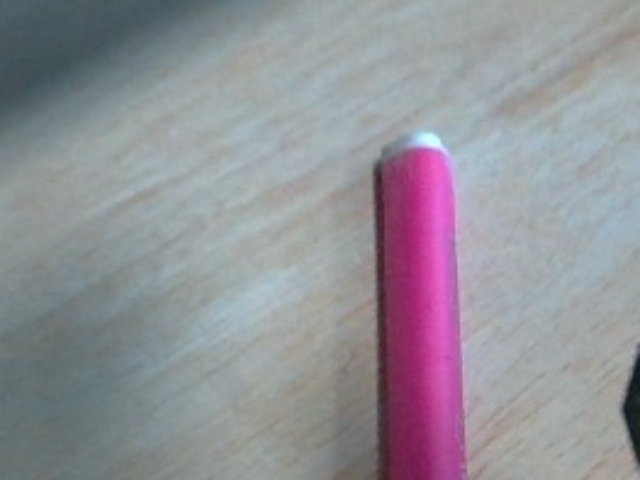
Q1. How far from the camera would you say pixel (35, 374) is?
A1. 20.7 centimeters

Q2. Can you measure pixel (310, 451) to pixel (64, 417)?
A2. 5.3 centimeters

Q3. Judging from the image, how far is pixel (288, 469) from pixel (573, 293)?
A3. 7.4 centimeters

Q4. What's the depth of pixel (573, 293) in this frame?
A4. 22.5 centimeters

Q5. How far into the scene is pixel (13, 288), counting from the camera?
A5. 21.4 centimeters

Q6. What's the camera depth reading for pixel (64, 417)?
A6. 20.4 centimeters

